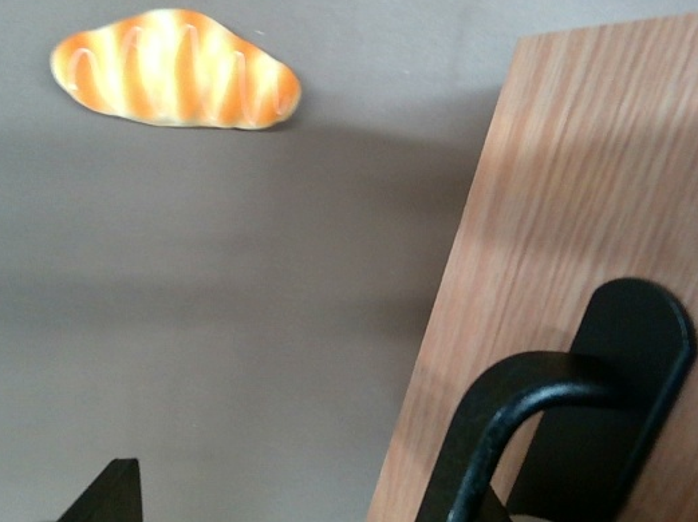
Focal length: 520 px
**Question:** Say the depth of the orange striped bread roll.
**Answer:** About 27.9 centimeters

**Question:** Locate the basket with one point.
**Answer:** Basket not found

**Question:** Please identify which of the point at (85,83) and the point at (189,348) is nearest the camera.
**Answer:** The point at (85,83)

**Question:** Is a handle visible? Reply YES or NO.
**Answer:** YES

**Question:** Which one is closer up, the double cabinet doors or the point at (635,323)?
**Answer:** Double cabinet doors not visible

